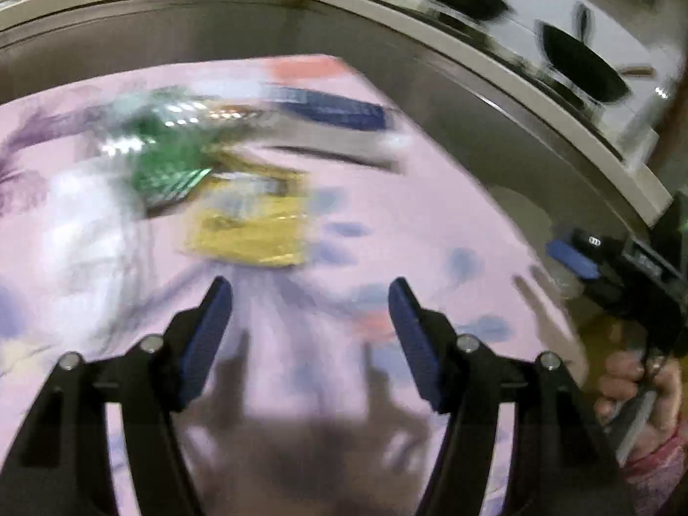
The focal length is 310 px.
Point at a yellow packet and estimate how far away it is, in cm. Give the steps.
Position in the image: (248, 217)
Edges: (199, 201), (305, 222)
Apparent size = sqrt((305 - 199)^2 + (222 - 201)^2) = 108 px
Actual size: about 7.7 cm
Distance from the camera = focal length * actual size / apparent size = 310 * 7.7 / 108 = 22.1 cm
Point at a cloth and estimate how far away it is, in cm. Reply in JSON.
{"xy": [311, 435], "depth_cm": 12.7}
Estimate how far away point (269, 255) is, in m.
0.190
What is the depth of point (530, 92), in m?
0.426
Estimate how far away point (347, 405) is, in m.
0.143
